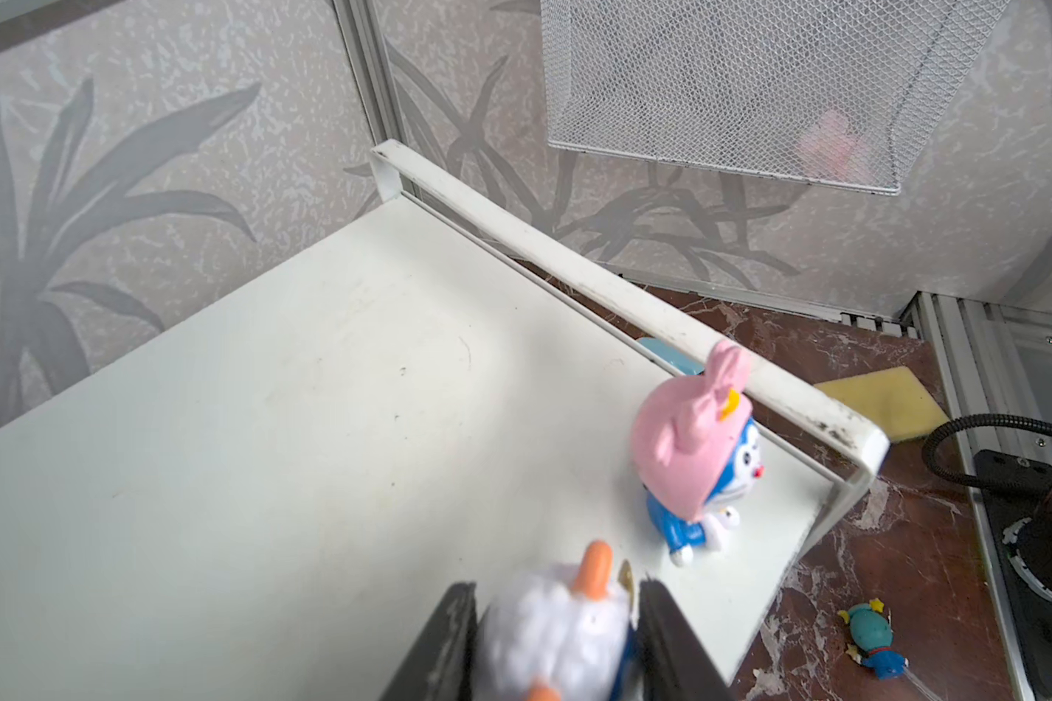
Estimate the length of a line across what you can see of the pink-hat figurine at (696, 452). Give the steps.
True size ≈ 2.6 cm
Edges: (634, 461), (759, 445)
Size in pixels = √((759 − 634)² + (461 − 445)²) = 126 px
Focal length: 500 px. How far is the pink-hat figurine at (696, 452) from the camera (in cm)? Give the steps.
Depth = focal length × true size / size in pixels = 500 × 2.6 / 126 = 10.3 cm
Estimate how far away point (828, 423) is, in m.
0.120
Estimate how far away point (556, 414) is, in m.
0.151
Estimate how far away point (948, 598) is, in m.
0.423
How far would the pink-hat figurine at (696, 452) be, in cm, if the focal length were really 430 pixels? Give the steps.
Depth = focal length × true size / size in pixels = 430 × 2.6 / 126 = 8.9 cm
